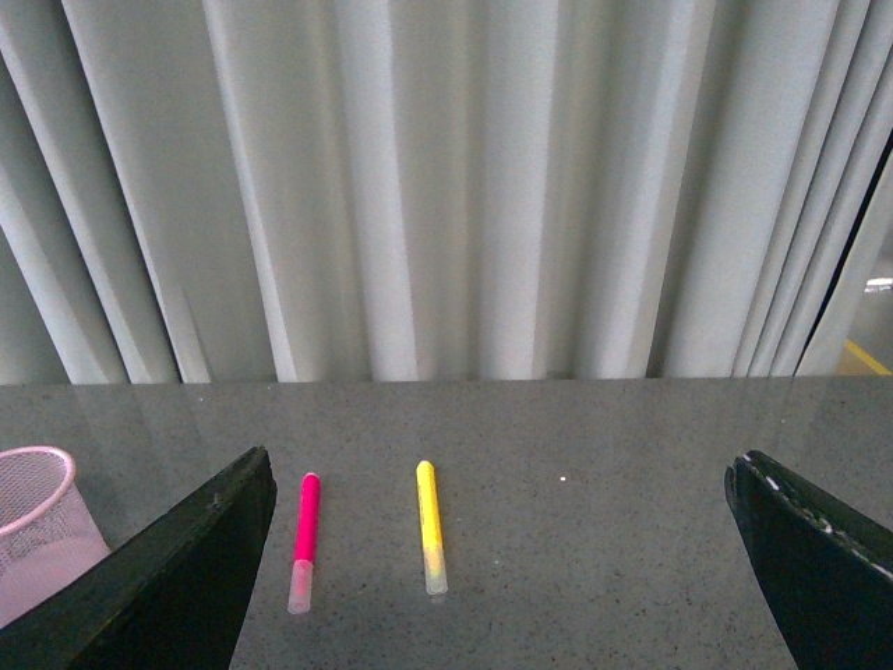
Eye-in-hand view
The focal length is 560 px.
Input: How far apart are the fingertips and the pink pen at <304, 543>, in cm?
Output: Estimated at 38.1 cm.
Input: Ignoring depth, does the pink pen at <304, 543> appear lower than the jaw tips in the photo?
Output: Yes.
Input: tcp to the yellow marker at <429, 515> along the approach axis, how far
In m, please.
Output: Looks like 0.250 m.
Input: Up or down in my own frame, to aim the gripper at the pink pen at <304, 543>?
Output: Go down.
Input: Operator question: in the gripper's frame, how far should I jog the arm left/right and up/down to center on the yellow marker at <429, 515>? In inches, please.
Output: Go 0.9 in left and 11.2 in down.
